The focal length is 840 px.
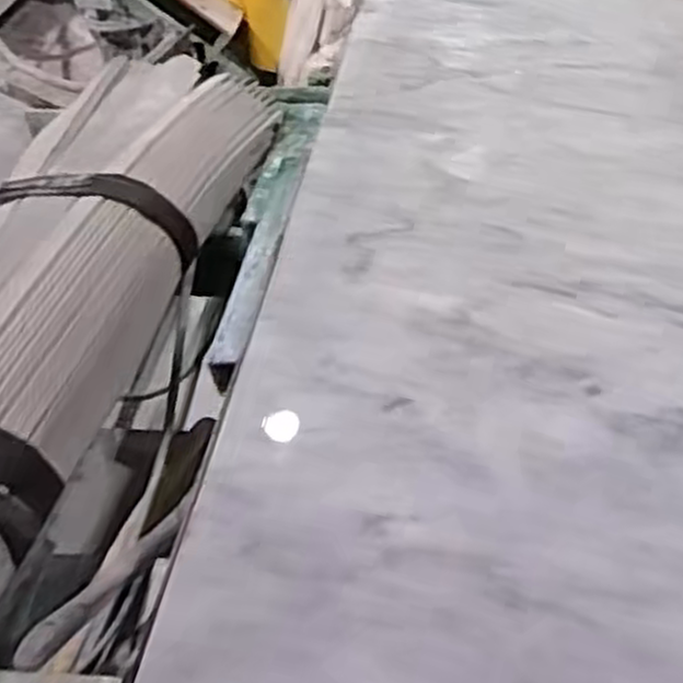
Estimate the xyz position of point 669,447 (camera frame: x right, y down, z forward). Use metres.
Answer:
(0.302, 0.094, 0.763)

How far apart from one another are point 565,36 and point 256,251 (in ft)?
2.176

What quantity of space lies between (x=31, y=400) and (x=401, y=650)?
526 millimetres

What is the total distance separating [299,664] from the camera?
2.247 feet

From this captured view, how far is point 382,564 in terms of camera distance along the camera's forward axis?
734mm

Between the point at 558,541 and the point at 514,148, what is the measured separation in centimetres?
53.7

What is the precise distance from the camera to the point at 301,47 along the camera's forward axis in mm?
1457

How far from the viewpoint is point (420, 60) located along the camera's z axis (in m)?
1.305

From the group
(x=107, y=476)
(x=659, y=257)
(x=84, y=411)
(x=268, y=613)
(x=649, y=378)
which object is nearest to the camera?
(x=268, y=613)

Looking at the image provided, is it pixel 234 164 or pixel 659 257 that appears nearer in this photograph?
pixel 659 257

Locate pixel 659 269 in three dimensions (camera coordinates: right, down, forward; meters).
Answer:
(0.366, -0.083, 0.927)

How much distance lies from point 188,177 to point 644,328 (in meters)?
0.661

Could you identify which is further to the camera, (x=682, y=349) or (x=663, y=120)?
(x=663, y=120)

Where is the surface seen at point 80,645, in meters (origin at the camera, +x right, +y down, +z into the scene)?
(-0.254, 0.294, 0.948)

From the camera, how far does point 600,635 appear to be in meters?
0.670

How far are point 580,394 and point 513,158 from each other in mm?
371

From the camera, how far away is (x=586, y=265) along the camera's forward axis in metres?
0.942

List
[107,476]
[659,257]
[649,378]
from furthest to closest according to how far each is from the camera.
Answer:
[107,476] > [659,257] > [649,378]

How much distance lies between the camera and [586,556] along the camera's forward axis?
711mm

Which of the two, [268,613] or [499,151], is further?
[499,151]

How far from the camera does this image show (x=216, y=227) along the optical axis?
1271 millimetres

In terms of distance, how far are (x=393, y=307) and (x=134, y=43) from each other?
145.7 centimetres

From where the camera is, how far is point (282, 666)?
2.243 feet
